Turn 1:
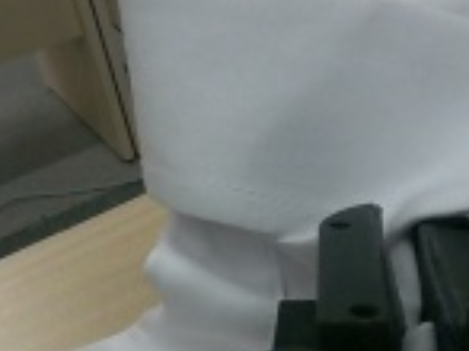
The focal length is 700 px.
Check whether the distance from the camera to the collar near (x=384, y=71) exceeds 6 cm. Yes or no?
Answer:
Yes
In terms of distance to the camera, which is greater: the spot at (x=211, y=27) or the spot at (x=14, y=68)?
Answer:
spot at (x=14, y=68)
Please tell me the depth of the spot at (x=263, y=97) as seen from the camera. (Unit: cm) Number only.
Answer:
9.6
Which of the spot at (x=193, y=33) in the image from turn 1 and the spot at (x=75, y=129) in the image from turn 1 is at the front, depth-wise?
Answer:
spot at (x=193, y=33) in the image from turn 1
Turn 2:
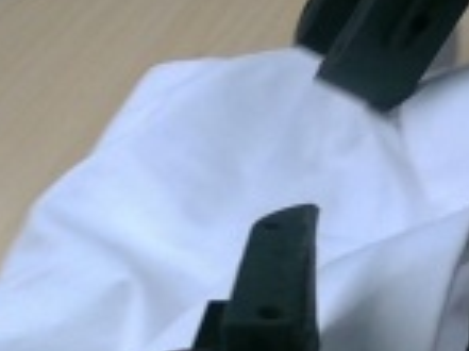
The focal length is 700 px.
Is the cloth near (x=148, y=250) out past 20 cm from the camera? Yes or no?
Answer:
Yes
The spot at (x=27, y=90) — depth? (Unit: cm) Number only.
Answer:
43.8
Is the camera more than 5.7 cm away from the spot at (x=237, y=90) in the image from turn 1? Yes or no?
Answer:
Yes
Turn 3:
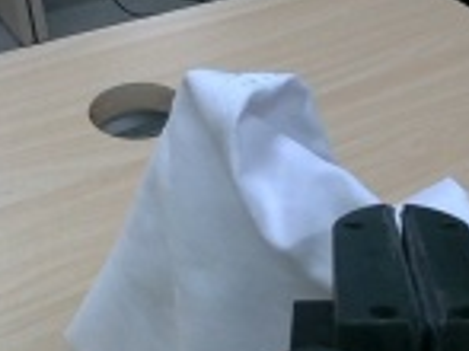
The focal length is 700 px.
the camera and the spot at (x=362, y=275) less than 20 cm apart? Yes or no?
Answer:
Yes
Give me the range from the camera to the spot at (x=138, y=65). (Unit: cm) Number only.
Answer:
40.4
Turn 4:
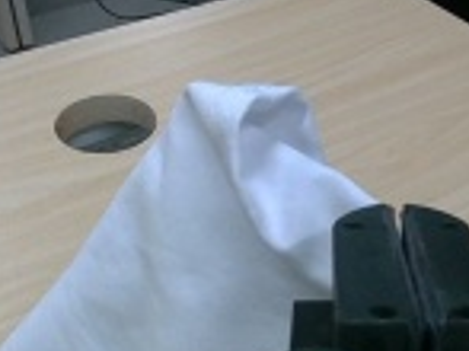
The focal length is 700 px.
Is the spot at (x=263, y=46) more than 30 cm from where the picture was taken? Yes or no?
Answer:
Yes
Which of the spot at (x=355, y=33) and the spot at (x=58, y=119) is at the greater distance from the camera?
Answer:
spot at (x=355, y=33)
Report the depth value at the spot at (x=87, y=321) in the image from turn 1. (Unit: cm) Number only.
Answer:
30.0
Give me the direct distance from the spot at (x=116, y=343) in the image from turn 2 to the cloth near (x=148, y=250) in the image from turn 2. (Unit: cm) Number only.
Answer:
3.6
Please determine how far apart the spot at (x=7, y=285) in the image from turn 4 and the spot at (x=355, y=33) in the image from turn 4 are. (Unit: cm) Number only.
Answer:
26.5
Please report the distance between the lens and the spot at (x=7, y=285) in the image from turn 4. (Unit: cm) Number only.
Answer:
28.6
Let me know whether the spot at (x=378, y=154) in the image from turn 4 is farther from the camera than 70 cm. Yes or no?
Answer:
No
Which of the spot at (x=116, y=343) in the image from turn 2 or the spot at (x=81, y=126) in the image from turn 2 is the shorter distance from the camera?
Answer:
spot at (x=116, y=343) in the image from turn 2
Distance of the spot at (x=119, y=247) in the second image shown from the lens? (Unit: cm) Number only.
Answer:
25.6
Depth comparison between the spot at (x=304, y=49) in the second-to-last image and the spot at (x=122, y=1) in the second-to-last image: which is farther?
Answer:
spot at (x=122, y=1) in the second-to-last image
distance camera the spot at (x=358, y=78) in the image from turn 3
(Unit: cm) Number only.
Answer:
40.0
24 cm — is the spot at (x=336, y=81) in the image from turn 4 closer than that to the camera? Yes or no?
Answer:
No
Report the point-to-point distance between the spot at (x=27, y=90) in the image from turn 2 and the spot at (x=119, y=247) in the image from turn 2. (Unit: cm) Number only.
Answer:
21.2
